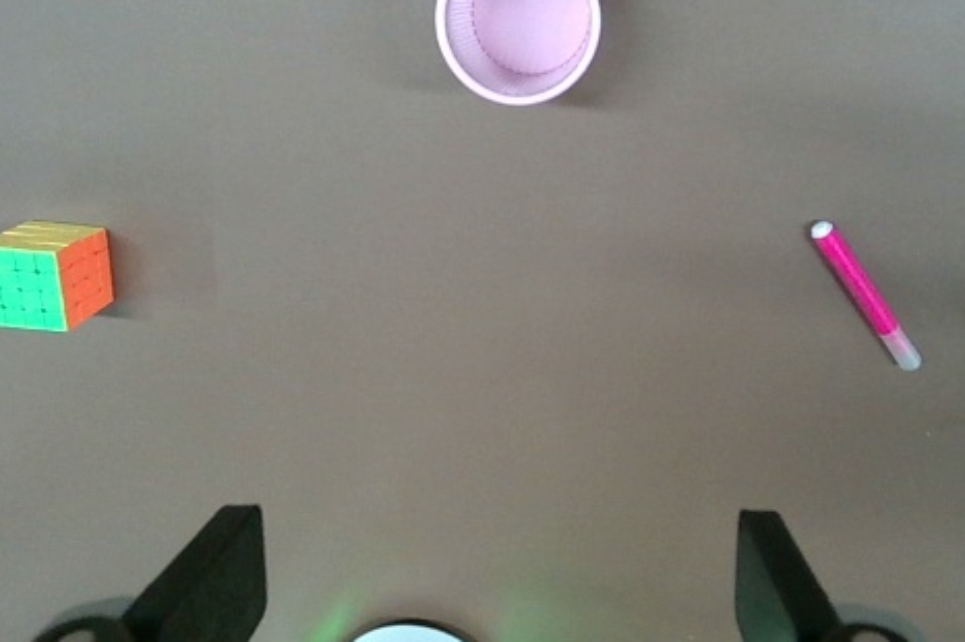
| the pink cup near (516, 17) vertical offset from gripper line, tool frame (metres) | 0.185 up |
| jaw tips to the pink cup near (516, 17) forward along the approach axis (metres) | 0.378 |
